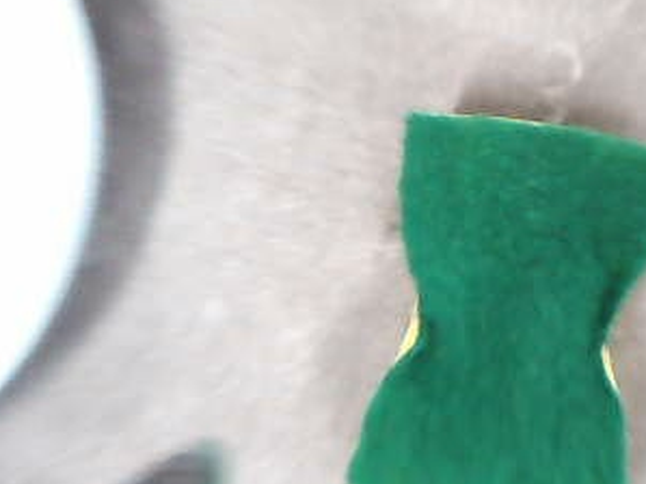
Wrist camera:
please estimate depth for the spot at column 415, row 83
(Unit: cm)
Approx. 26.7 cm.

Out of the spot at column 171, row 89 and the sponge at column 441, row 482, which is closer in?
The sponge at column 441, row 482.

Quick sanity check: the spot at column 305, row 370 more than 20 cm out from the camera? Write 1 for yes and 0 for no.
1

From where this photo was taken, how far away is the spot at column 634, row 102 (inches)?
Approx. 10.0 in.

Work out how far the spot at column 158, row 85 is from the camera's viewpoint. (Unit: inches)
Approx. 11.1 in.

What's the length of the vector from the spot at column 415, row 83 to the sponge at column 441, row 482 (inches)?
Approx. 4.3 in.

